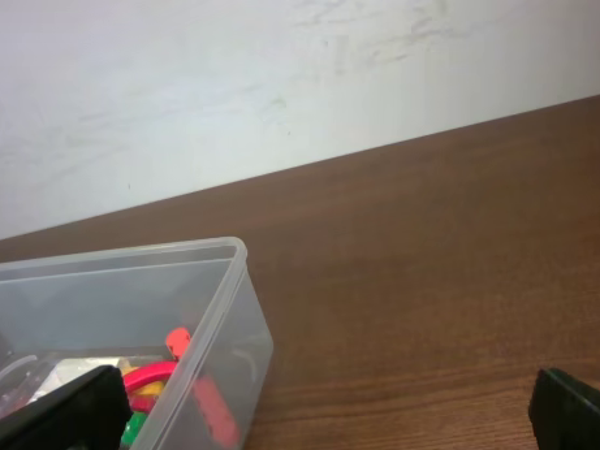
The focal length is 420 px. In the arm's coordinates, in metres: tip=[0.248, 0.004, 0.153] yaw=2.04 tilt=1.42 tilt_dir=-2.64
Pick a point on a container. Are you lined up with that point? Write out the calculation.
Container: at (8, 317)
Spot straight below the gripper: below the picture
Error right in the picture ≈ -0.336 m
Error up in the picture ≈ 0.222 m
Picture right, in the arm's axes = (cos(yaw), sin(yaw)) = (cos(2.04), sin(2.04)) = (-0.452, 0.892)
Picture up, in the arm's axes = (-sin(yaw), cos(yaw)) = (-0.892, -0.452)
Move = error right × picture right + error up × picture up = -0.336 × (-0.452, 0.892) + 0.222 × (-0.892, -0.452) = (-0.046, -0.400) m
Target = tip + move = (0.248, 0.004) + (-0.046, -0.400) = (0.202, -0.396) m
Length of the move = √((-0.046)² + (-0.400)²) = 0.403 m
Lined up (within 0.02 m)? 0.403 ≥ 0.02, so no
